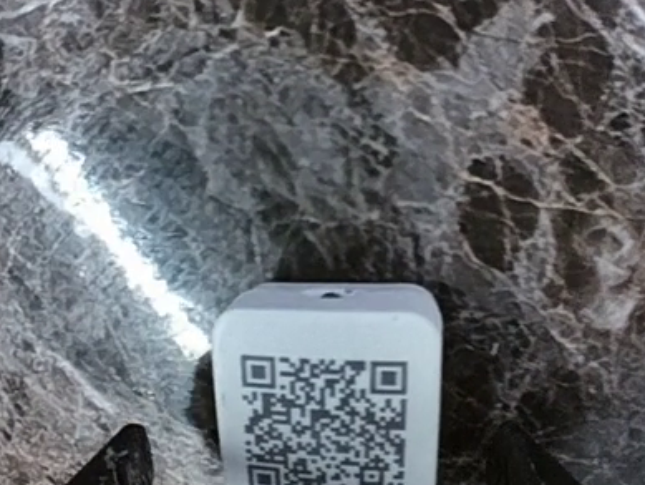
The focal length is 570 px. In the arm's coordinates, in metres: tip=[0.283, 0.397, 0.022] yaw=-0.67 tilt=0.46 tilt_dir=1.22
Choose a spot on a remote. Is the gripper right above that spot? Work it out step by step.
Remote: at (325, 414)
Where the gripper would land: (320, 454)
Gap right in the picture: about 0.003 m
Gap up in the picture: about 0.014 m
Picture right, in the arm's axes = (cos(yaw), sin(yaw)) = (cos(-0.67), sin(-0.67)) = (0.784, -0.621)
Picture up, in the arm's axes = (-sin(yaw), cos(yaw)) = (0.621, 0.784)
Move = gap right * picture right + gap up * picture up = 0.003 * (0.784, -0.621) + 0.014 * (0.621, 0.784) = (0.011, 0.009) m
Target = tip + move = (0.283, 0.397) + (0.011, 0.009) = (0.294, 0.406) m
Distance to move = sqrt(0.011^2 + 0.009^2) = 0.014 m
Lined up (within 0.02 m)? 0.014 < 0.02, so yes
